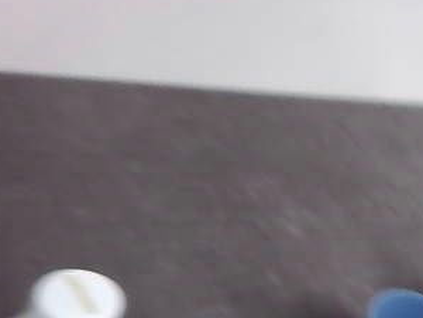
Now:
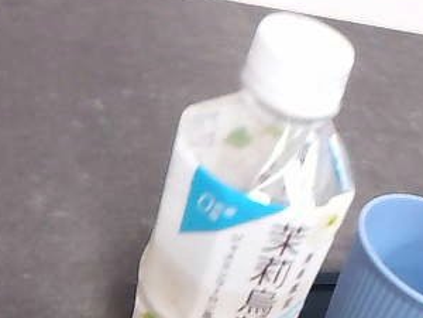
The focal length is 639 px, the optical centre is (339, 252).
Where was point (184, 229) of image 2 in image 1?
out of view
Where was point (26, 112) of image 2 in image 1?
out of view
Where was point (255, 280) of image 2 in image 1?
out of view
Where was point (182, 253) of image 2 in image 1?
out of view
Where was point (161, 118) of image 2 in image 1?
out of view
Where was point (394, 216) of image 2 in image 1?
out of view
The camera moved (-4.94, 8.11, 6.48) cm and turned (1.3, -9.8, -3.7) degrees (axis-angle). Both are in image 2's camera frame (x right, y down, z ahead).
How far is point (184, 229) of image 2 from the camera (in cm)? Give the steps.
Match in image 1: out of view, so can't triangulate
Depth by eye ≈ 21.0 cm
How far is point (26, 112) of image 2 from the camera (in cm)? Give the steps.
Match in image 1: out of view, so can't triangulate
Depth by eye ≈ 45.6 cm
